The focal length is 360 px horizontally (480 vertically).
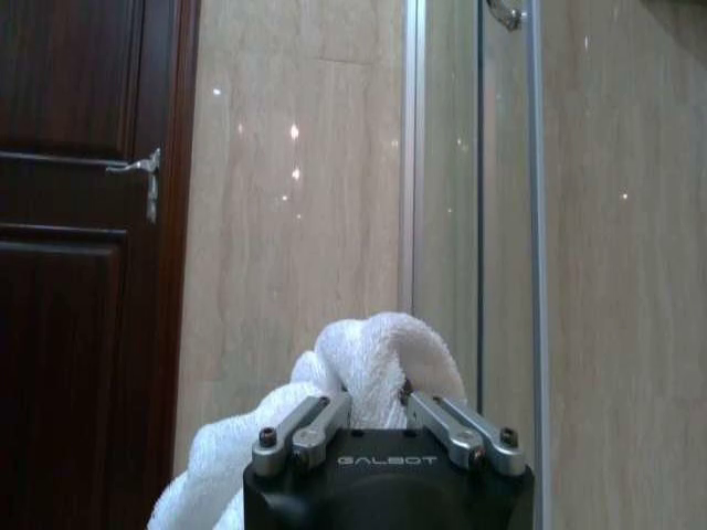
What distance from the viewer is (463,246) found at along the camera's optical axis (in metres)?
0.888

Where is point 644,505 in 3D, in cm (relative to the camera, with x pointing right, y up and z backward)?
(70.7, -43.3, -88.2)

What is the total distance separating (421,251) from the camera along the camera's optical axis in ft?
2.827

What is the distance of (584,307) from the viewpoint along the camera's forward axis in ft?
2.997

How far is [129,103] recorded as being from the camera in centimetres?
96.5

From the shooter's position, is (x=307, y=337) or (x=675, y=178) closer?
(x=307, y=337)

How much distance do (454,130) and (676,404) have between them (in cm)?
77.2

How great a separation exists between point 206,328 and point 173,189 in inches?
10.06

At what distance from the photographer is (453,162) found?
916 mm

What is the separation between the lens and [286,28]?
917 millimetres

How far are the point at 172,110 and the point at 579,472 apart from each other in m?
1.185

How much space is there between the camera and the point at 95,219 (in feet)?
3.051

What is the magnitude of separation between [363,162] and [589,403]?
0.721 m

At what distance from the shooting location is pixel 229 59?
0.896m

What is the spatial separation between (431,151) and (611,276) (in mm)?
531

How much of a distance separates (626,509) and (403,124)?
902mm

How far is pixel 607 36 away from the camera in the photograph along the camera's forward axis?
98.7 cm

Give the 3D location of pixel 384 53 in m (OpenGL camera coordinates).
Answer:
(0.071, 0.426, -0.936)

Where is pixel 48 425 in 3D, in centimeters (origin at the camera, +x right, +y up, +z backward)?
(-77.1, -28.8, -88.7)
